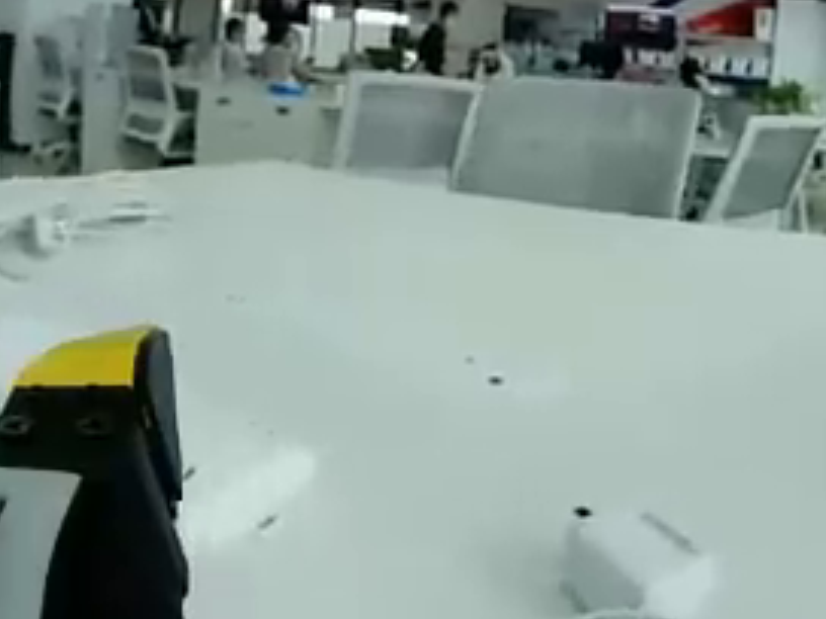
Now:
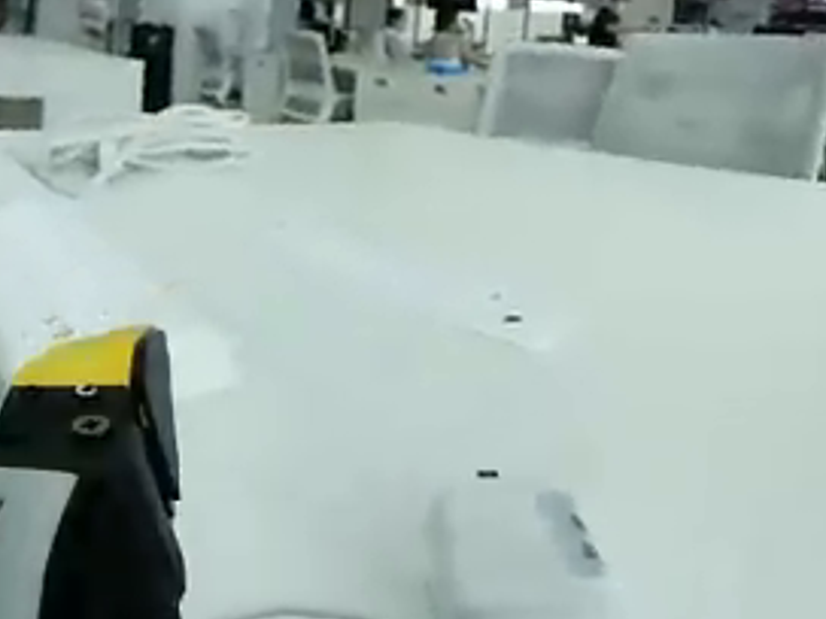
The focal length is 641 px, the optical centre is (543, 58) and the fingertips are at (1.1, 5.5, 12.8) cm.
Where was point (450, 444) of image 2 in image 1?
[513, 487]
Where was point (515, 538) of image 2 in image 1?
[644, 542]
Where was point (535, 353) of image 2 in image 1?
[533, 404]
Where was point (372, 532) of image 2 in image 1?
[495, 564]
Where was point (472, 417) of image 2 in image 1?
[514, 465]
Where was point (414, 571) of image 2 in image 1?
[549, 583]
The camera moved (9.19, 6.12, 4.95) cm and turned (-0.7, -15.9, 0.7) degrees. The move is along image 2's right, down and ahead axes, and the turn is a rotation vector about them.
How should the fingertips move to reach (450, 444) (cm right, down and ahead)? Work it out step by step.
In image 1: (513, 487)
Lens distortion: large, but it has little effect on this depth
Without the rotation = (513, 487) rotated by (0.7, 15.9, -0.7) degrees = (698, 486)
Parallax in x = 698 - 450 = 248 px
Pixels from centre = 698 - 543 = 155 px
Depth = (focal length * move right - pixels from centre * move ahead) / parallax = (641 * 9.19 - 155 * 4.95) / 248 = (5890.79 - 767.25) / 248 = 5123.54 / 248 = 20.7 cm
Right of the camera: about -3.5 cm
Down from the camera: about 14.5 cm
From the fingertips = (right, down, depth) - fingertips = (-3.5, 14.5, 20.7) - (1.1, 5.5, 12.8) = (-4.6, 9.0, 7.9) cm
Between the fingers? no
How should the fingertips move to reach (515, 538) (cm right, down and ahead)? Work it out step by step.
In image 1: (644, 542)
Lens distortion: too large to triangulate
Estimated depth: about 11.3 cm
Right of the camera: about -0.6 cm
Down from the camera: about 10.7 cm
From the fingertips = (right, down, depth) - fingertips = (-0.6, 10.7, 11.3) - (1.1, 5.5, 12.8) = (-1.7, 5.2, -1.5) cm
Between the fingers? no
